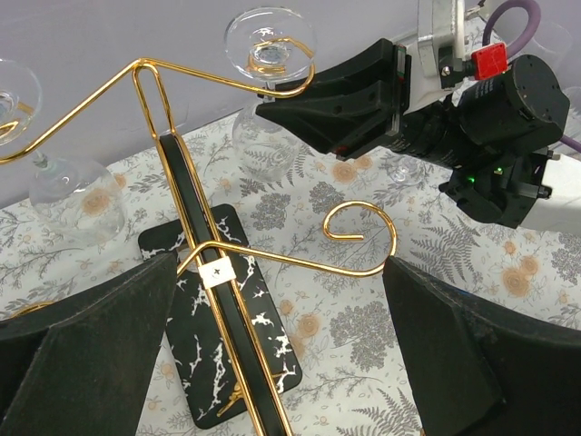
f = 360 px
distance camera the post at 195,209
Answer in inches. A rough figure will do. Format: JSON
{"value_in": 9}
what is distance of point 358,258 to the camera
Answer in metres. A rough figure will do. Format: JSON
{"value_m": 0.53}
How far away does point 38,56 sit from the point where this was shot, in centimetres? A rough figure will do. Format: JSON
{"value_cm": 37}
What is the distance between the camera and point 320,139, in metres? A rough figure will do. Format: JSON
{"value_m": 0.34}
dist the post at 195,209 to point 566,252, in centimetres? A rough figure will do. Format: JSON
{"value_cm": 63}
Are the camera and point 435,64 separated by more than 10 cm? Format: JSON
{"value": true}
